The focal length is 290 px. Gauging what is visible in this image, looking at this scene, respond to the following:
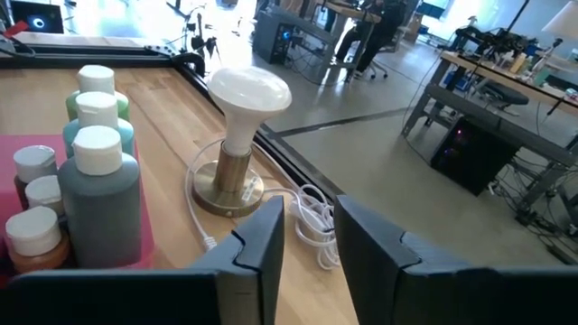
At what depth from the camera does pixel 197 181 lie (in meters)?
0.39

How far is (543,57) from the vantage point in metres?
2.23

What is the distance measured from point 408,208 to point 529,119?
9.023 ft

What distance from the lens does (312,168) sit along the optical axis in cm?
208.0

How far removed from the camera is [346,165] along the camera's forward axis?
7.299 ft

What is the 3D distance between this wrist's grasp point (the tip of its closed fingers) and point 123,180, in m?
0.15

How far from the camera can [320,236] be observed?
14.27 inches

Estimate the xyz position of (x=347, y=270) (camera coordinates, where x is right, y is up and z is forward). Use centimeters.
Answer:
(1.9, -3.4, 9.1)

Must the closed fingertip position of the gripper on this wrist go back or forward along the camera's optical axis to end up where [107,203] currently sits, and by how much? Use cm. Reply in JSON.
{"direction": "forward", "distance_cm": 8.1}

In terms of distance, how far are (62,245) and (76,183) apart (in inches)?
2.48

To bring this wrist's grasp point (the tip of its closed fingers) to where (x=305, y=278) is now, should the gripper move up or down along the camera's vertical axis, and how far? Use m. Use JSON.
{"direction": "down", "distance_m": 0.118}

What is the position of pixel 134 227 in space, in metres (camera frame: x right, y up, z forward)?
(-0.114, -0.051, 0.218)

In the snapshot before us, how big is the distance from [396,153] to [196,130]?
93.39 inches

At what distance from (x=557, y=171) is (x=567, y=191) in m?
0.58

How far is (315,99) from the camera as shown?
308.6 centimetres

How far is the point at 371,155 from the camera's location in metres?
2.46

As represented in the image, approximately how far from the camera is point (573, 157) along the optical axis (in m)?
2.08

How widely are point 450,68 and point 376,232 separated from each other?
10.840 feet

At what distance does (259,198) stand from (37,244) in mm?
244

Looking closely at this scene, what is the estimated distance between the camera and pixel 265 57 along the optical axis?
3.59 metres

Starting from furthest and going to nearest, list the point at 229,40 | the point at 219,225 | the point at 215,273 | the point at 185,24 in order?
the point at 229,40
the point at 185,24
the point at 219,225
the point at 215,273

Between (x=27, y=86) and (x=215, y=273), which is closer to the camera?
(x=215, y=273)

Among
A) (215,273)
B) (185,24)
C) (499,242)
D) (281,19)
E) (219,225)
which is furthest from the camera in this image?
(281,19)

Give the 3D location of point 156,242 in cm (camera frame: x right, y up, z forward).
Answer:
(-14.4, -9.1, 32.3)

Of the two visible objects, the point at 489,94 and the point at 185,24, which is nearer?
the point at 185,24

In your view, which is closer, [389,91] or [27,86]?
[27,86]

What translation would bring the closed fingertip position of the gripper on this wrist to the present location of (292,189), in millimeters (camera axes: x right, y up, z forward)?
(-3, -26, 349)
